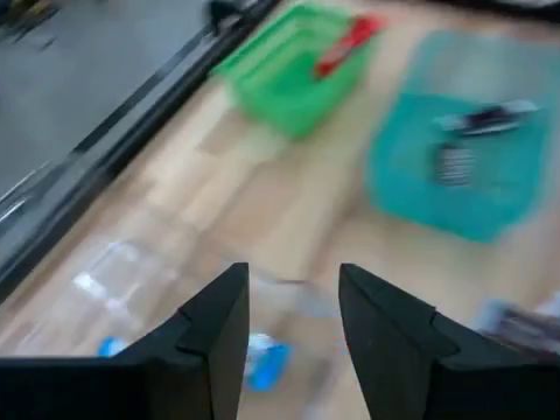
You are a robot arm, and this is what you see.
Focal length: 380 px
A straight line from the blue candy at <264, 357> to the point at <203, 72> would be 34.1 cm long.
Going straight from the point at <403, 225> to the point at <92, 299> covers 27.8 cm.
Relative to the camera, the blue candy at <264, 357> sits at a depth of 26.1 cm.
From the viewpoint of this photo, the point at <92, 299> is 32.1 cm away.
